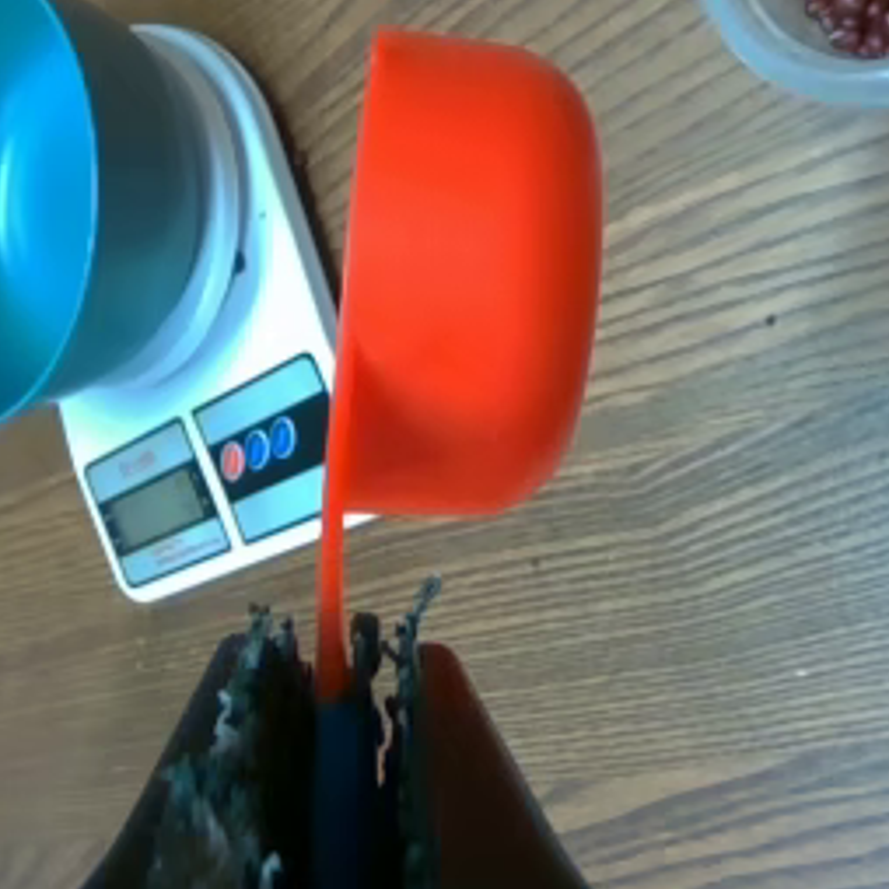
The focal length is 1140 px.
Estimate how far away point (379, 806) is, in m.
0.07
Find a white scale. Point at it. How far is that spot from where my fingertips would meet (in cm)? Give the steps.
Where the fingertips would meet: at (373, 702), depth: about 9.5 cm
White scale: at (194, 432), depth: about 44.1 cm
Forward = object depth - fingertip depth = 44.1 - 9.5 = 34.6 cm
Right of the fingertips: about -7.0 cm
Down from the fingertips: about 2.2 cm
Straight-line distance = sqrt(forward^2 + right^2 + down^2) = sqrt(34.6^2 + (-7.0)^2 + 2.2^2) = 35.4 cm
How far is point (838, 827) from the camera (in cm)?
31.3
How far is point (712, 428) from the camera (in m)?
0.33
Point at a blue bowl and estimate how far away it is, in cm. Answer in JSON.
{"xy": [15, 155], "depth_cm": 47.0}
